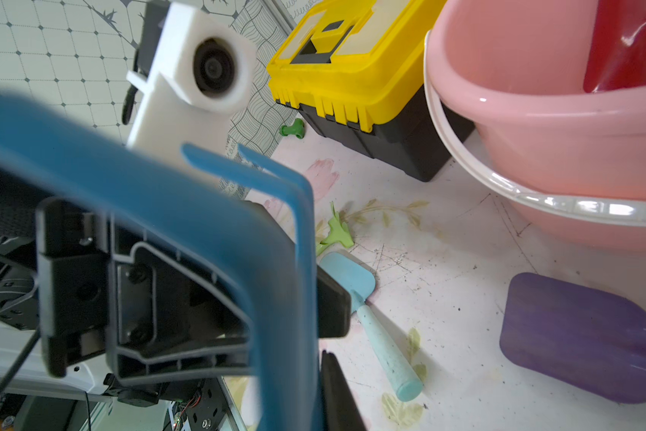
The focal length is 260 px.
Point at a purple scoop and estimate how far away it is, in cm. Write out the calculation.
Pixel: (578, 334)
Endpoints: (573, 385), (607, 292)
Size in the image = √((607 − 573)² + (385 − 292)²) = 99 px
Physical size ≈ 7.0 cm
Depth = focal length × physical size ÷ size in the image = 260 × 7.0 ÷ 99 = 18.4 cm
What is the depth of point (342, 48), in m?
0.300
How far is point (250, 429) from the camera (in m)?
0.350
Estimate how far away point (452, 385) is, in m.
0.236
